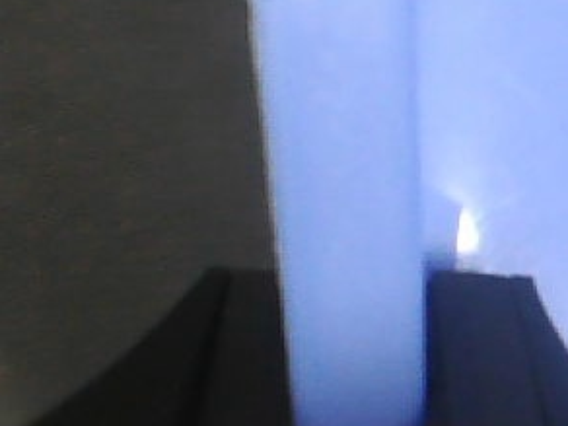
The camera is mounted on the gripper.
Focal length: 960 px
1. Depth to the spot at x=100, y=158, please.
324 mm
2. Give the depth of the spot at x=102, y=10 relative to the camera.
334 mm
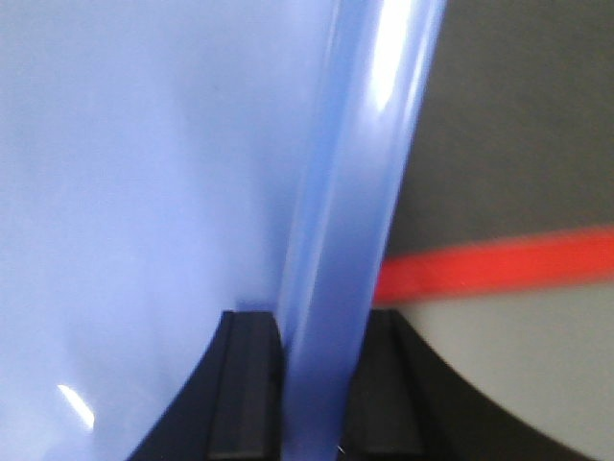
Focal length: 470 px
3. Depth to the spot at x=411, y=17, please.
84 mm
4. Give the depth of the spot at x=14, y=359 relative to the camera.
147 mm
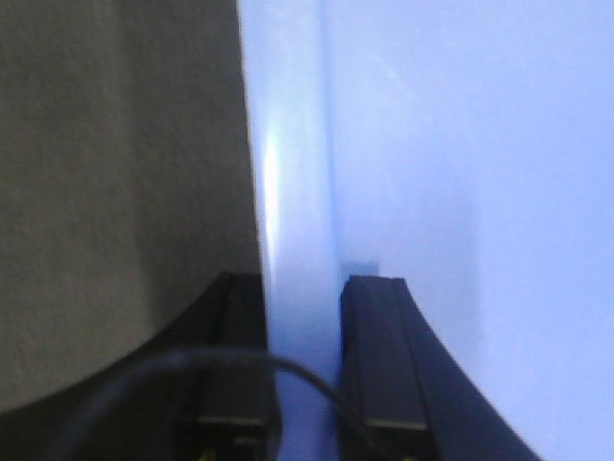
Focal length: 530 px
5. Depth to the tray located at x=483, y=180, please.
155 mm
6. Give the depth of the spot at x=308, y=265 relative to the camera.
100 mm
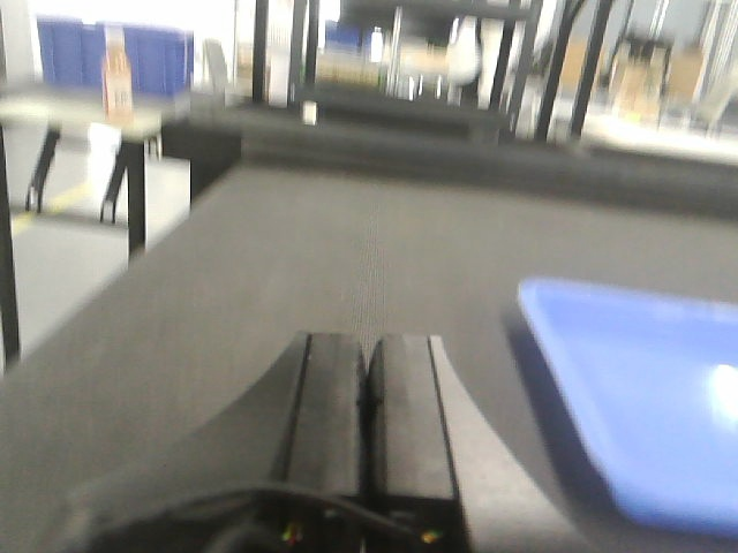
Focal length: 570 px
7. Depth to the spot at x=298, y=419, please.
83 mm
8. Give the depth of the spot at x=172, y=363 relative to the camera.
391 mm
